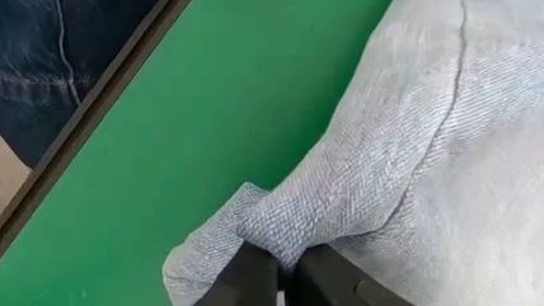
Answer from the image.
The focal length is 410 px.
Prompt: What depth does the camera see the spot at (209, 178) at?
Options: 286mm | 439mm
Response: 286mm

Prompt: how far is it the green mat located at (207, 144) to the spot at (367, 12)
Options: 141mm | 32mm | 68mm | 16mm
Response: 141mm

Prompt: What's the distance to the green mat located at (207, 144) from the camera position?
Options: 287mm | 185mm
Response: 287mm

